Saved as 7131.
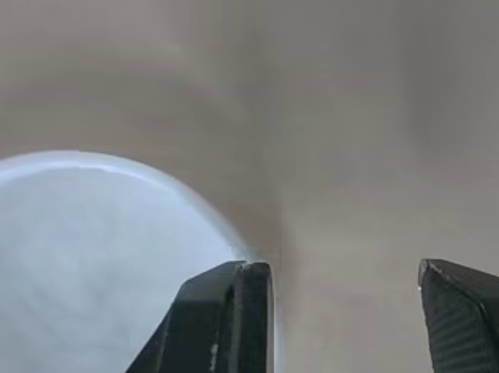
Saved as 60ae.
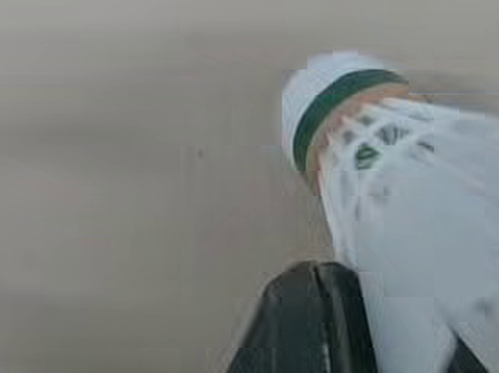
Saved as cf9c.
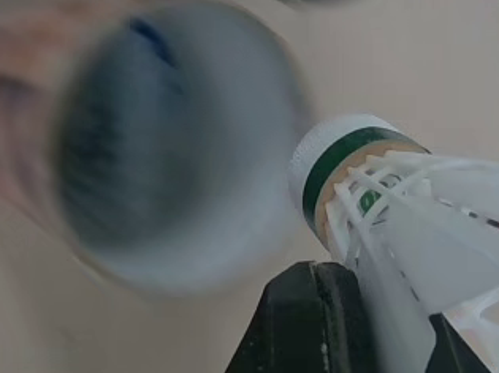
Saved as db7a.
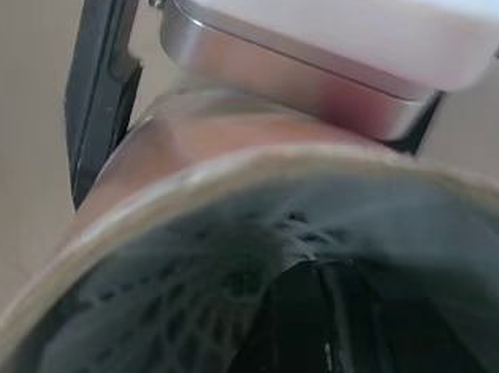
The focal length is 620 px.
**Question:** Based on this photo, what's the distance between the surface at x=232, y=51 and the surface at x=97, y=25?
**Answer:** A string stretched from the surface at x=232, y=51 to the surface at x=97, y=25 would measure 5.9 centimetres.

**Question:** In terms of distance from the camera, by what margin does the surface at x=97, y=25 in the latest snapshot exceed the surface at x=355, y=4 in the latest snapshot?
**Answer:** The depth of the surface at x=97, y=25 in the latest snapshot exceeds that of the surface at x=355, y=4 in the latest snapshot by 6.0 centimetres.

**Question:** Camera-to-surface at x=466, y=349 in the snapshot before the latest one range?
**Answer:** Measured from the camera, the surface at x=466, y=349 in the snapshot before the latest one is 6.7 centimetres away.

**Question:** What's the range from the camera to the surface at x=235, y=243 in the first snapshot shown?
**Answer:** From the lens, the surface at x=235, y=243 in the first snapshot shown is about 11.5 centimetres away.

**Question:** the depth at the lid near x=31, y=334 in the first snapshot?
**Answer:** The depth of the lid near x=31, y=334 in the first snapshot is 11.2 centimetres.

